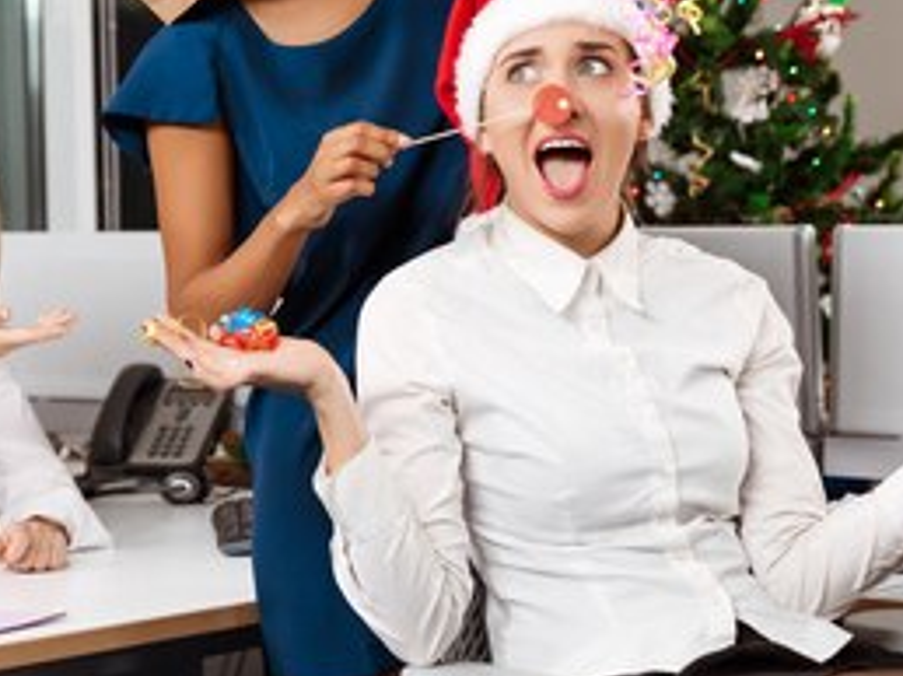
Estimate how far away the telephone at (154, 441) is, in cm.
389.6
